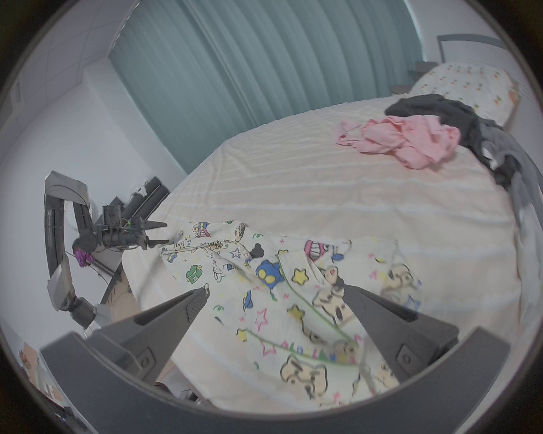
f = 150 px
Operator: Check whether point (238, 198) lies at a greater depth than point (186, 92).
Robot: nope
Operator: Along the viewing direction, how far away is point (156, 117) in millimeters?
Robot: 1528
Operator: Please compare point (288, 277) and point (317, 108) and say which is nearer to the camera.
Robot: point (288, 277)
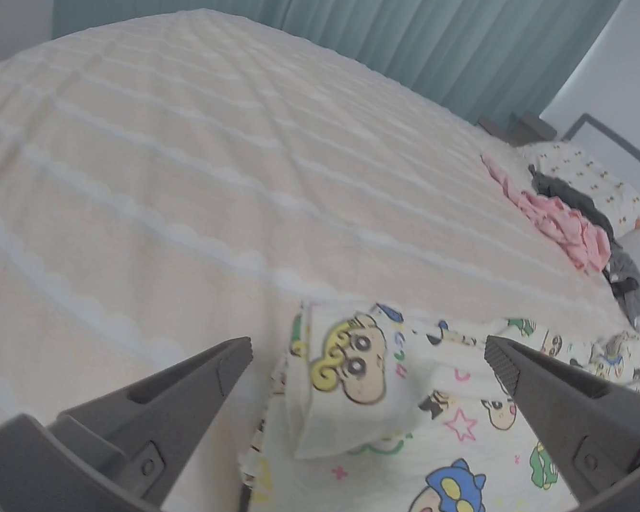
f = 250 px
Operator: Check whether point (329, 202) lies at a greater depth than point (585, 204).
Robot: nope
Operator: Along the viewing direction, how far away is point (288, 343) in millimeters?
Robot: 158
Operator: Please compare point (512, 31) and point (268, 76) and say which is nearer to the camera.
Robot: point (268, 76)
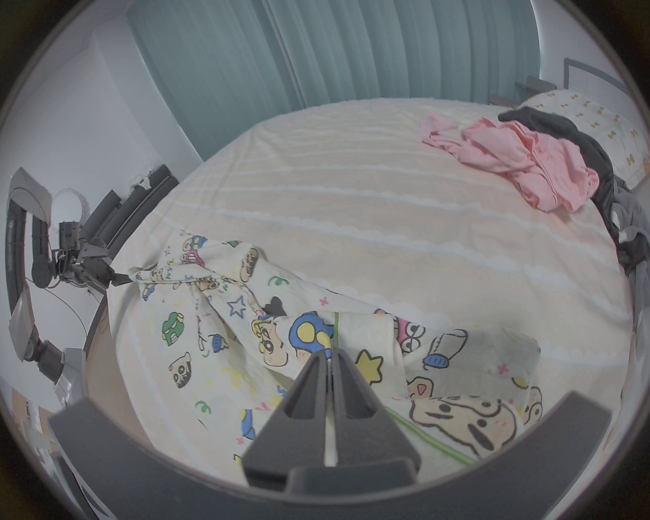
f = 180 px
Operator: Check whether point (262, 122) lies at a greater depth than point (413, 209).
Robot: yep
Operator: Along the viewing direction, how far away is point (215, 227) in millimeters?
Robot: 308
Operator: Please compare point (303, 181) and point (279, 141) and say which is nearer to the camera.
Robot: point (303, 181)
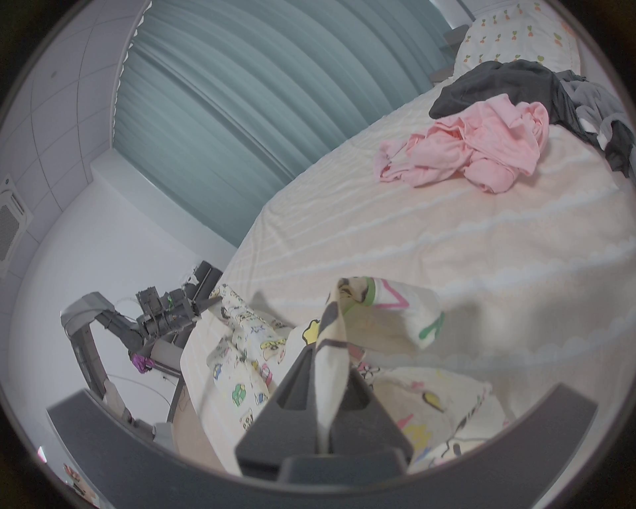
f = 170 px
Operator: Check whether point (464, 338) lies at a greater depth than point (291, 308).
Robot: nope
Operator: Along the viewing direction, how far away is point (336, 203) in millimeters?
Robot: 478
Operator: Please compare point (400, 240) and point (455, 268) and say which is nearer to the camera.
Robot: point (455, 268)
